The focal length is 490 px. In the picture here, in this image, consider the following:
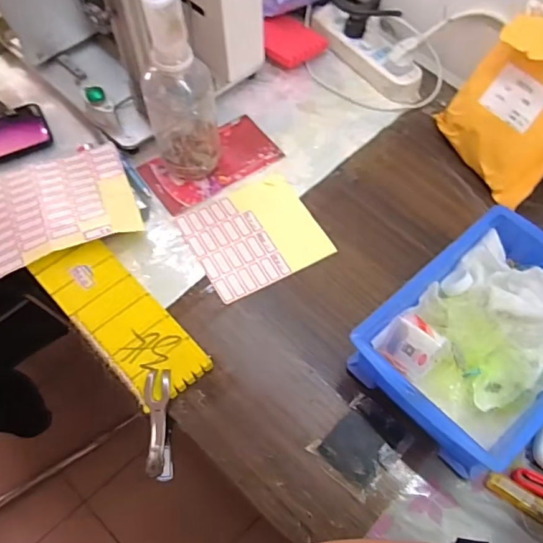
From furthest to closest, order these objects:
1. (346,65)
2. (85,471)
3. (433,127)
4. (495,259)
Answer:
(85,471) → (346,65) → (433,127) → (495,259)

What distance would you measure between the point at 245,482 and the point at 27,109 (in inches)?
22.56

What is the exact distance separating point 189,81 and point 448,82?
14.98 inches

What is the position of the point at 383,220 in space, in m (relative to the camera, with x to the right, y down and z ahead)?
(0.143, -0.054, 0.625)

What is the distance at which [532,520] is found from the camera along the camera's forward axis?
414mm

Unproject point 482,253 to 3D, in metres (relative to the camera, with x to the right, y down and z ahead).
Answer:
(0.230, -0.013, 0.528)

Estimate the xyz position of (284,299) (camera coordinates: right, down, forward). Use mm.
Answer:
(18, 39, 565)

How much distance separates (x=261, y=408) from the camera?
0.487 meters

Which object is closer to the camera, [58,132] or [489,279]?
[489,279]

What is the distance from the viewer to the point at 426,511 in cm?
42.1

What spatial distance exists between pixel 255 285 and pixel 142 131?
0.266m

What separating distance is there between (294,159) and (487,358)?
13.97 inches

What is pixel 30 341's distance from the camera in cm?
86.3

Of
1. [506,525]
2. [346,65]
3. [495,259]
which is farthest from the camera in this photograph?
[346,65]

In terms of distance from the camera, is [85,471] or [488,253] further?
[85,471]

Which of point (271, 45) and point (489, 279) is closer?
point (489, 279)

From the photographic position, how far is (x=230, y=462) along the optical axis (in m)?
0.457

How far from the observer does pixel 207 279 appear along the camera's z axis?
57.4 centimetres

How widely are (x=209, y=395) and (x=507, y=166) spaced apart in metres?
0.451

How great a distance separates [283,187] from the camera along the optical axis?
2.121 feet

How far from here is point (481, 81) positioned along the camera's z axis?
0.633 metres

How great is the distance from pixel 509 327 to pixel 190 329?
335mm

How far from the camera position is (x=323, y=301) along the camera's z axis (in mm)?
562
